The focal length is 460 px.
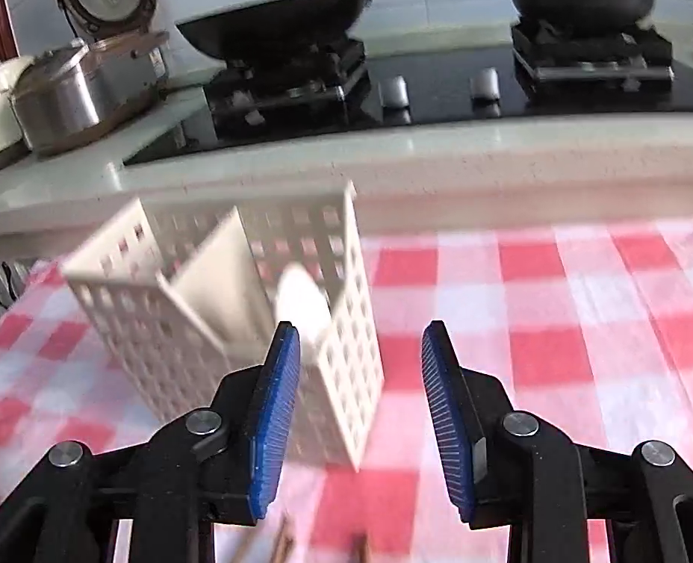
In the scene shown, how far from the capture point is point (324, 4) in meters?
0.514

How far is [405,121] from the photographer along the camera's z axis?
1.472 ft

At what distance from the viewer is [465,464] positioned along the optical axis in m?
0.075

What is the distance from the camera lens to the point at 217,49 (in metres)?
0.583

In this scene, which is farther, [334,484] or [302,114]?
[302,114]

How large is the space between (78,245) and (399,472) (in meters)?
0.525

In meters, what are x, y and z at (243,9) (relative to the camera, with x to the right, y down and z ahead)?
(-0.133, -0.336, 0.494)

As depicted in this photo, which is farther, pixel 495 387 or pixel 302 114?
pixel 302 114

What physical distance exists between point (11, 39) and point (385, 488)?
147.3 cm

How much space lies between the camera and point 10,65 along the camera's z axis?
2.411ft

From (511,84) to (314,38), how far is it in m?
0.273

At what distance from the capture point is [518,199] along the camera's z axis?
1.307ft

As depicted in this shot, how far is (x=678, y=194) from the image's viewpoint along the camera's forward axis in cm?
36.0

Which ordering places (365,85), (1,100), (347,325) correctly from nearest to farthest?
(347,325) → (365,85) → (1,100)

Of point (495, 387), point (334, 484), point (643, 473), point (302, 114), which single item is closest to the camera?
point (643, 473)

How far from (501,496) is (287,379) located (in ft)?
0.183

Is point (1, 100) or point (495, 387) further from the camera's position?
point (1, 100)

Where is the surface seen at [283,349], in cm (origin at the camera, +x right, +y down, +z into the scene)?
(-1.5, 1.7, 11.1)

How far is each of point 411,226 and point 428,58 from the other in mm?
438

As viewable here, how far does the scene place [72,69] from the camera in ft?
2.076

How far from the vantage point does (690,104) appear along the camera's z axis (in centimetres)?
37.4

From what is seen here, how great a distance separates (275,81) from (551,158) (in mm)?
405

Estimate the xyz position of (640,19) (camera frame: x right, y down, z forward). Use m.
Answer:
(0.390, -0.332, 0.444)
